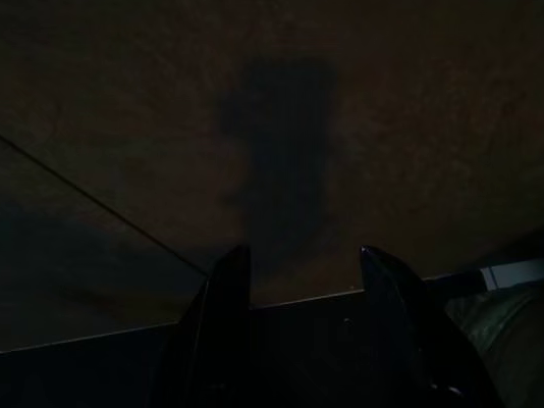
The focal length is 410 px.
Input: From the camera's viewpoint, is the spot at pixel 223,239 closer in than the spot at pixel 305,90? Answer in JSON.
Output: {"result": false}
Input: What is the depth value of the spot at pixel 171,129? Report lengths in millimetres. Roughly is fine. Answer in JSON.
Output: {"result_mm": 232}
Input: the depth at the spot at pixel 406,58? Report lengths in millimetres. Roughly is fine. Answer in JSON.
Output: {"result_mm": 203}
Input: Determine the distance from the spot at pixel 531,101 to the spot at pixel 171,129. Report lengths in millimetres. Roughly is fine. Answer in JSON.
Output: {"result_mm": 218}
